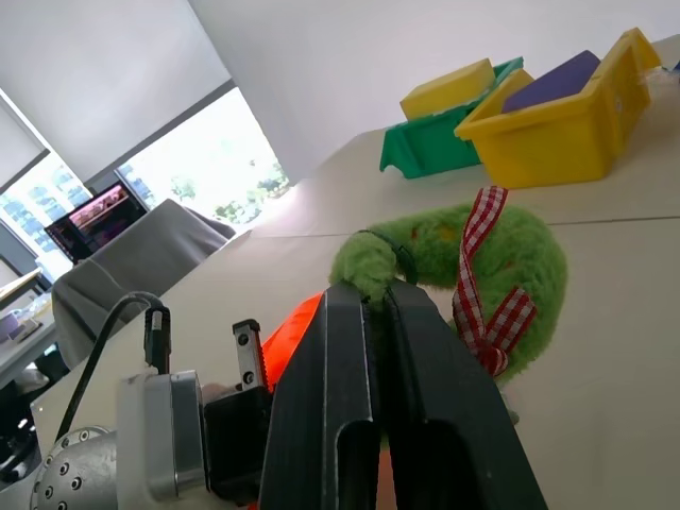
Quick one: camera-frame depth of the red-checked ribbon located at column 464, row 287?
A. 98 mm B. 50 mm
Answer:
A
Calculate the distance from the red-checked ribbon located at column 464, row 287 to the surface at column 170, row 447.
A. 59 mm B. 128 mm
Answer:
B
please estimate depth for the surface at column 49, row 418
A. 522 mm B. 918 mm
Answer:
A
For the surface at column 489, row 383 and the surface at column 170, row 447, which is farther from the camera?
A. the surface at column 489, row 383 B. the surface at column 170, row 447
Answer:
B
